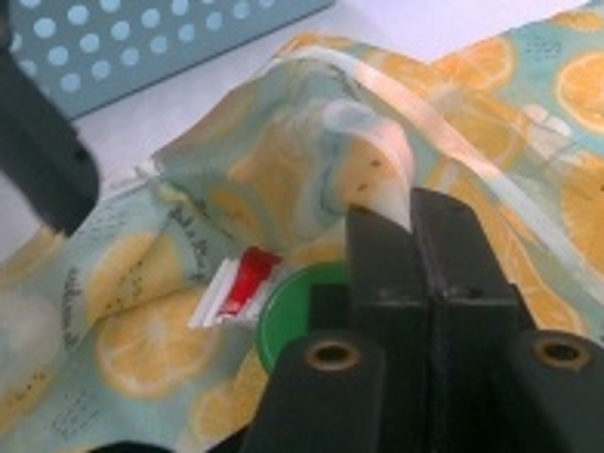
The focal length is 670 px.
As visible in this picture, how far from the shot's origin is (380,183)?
117 mm

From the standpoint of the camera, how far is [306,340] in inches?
2.97

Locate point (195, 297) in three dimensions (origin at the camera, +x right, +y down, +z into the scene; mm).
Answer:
(-39, 26, 253)

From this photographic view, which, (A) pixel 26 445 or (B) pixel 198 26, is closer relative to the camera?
(A) pixel 26 445

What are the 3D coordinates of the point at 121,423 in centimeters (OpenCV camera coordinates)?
(-6.0, 6.6, 23.0)

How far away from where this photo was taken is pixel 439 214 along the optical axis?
108 millimetres

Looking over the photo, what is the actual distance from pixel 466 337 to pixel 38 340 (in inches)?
6.77

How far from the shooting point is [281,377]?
2.73 inches

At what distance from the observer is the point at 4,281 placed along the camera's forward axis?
22.2 centimetres

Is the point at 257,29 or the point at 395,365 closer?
the point at 395,365

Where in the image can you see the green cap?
(300, 303)

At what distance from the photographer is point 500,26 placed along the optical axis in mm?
338

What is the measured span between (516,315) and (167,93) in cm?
27.8

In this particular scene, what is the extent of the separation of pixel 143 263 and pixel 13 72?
0.098 metres

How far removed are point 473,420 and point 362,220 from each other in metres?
0.039

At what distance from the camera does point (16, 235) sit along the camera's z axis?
290 mm

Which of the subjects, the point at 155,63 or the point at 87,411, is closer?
the point at 87,411

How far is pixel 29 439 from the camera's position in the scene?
0.226 meters
